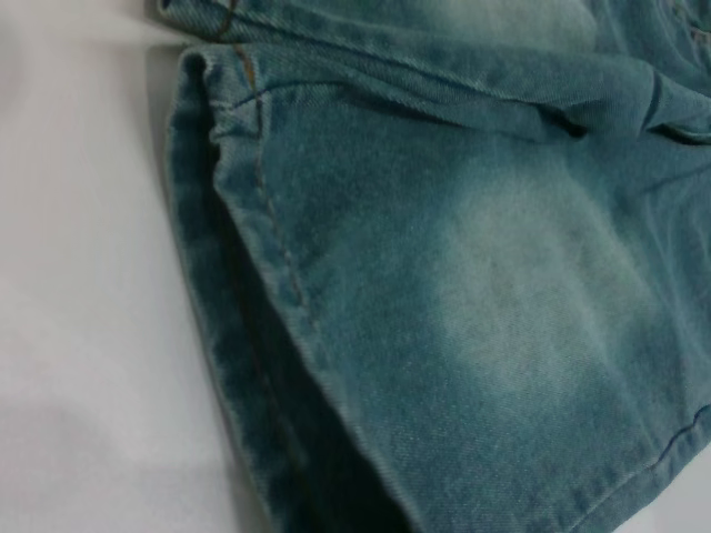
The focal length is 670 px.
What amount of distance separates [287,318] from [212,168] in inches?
1.66

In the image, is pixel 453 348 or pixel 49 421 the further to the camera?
pixel 453 348

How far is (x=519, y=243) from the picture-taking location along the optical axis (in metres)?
0.253

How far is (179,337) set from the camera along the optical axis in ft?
0.510

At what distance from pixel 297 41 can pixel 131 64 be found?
42mm

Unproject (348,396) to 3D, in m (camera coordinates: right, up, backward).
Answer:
(0.000, -0.035, -0.184)

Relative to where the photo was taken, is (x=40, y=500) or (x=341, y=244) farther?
(x=341, y=244)

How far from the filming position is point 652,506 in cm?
30.8

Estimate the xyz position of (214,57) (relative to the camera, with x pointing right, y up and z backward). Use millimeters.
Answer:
(-30, 48, -155)

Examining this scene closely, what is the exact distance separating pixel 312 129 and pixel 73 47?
0.064 m

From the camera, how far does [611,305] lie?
293 millimetres

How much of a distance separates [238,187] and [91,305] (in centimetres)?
4.6

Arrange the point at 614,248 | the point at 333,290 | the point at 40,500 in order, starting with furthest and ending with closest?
the point at 614,248 → the point at 333,290 → the point at 40,500

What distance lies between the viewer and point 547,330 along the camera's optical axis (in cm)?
25.7

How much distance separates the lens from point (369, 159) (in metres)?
0.203

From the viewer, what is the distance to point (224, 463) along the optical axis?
0.520 feet

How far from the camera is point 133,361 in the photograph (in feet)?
0.482

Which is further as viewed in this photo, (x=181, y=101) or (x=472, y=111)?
(x=472, y=111)

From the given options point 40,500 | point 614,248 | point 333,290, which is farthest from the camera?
point 614,248

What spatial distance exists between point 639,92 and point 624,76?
0.015m

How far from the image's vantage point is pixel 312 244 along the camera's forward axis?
18.3cm

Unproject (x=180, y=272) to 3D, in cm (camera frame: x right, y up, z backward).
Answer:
(-3.9, -0.1, -15.9)
